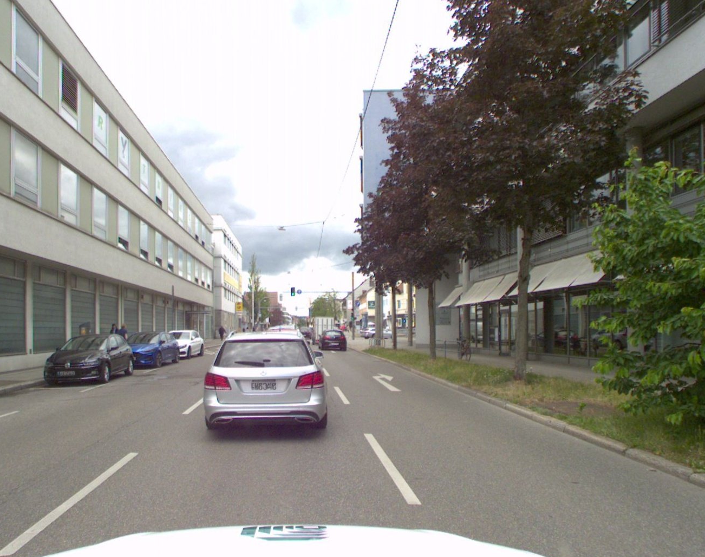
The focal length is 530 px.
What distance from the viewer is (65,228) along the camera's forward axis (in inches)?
758

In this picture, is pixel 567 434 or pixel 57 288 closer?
pixel 567 434

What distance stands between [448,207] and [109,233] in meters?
16.7

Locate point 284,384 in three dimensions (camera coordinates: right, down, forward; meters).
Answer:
(-0.97, 1.42, 6.91)

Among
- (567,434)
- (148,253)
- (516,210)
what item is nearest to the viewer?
(567,434)

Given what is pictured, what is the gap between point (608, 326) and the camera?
23.7 feet

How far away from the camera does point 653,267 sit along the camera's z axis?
23.1 feet

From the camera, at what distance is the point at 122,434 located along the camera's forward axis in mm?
7002

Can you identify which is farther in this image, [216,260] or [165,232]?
[216,260]

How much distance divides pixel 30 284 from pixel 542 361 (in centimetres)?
2006

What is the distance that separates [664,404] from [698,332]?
1471 millimetres

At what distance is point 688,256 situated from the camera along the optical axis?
22.1 ft

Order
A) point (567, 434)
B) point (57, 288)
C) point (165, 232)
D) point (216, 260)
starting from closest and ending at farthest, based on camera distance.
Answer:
1. point (567, 434)
2. point (57, 288)
3. point (165, 232)
4. point (216, 260)

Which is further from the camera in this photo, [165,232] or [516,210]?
[165,232]

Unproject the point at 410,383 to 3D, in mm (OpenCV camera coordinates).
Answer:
(1485, 2926, 14855)

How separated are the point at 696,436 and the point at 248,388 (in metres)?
5.47

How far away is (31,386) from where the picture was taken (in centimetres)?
1319

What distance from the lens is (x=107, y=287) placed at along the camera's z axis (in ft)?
85.3

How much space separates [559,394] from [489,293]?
15790 millimetres

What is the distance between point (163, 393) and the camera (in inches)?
460

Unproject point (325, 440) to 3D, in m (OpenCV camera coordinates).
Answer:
(-0.40, 2.16, 6.95)

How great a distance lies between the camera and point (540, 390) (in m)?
11.7

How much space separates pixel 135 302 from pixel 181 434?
26.2 m
